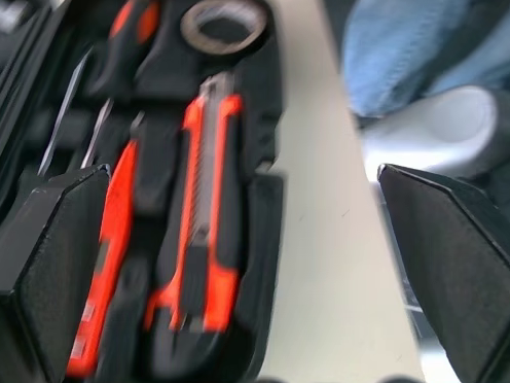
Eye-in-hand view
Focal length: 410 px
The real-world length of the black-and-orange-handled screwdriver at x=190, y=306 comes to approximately 144 millimetres.
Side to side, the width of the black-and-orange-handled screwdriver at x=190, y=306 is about 34 millimetres.
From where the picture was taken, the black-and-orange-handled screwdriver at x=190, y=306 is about 167 millimetres away.
